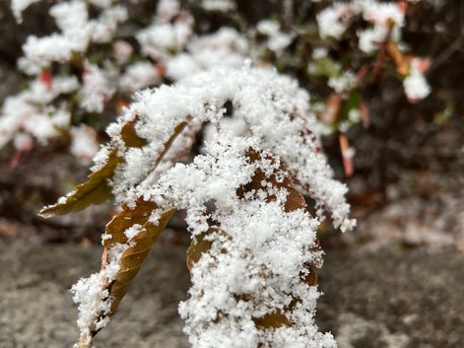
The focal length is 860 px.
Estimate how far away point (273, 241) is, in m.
0.22
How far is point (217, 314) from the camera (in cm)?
20.6
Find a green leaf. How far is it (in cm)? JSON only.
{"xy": [104, 174], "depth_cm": 23.1}
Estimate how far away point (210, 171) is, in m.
0.22
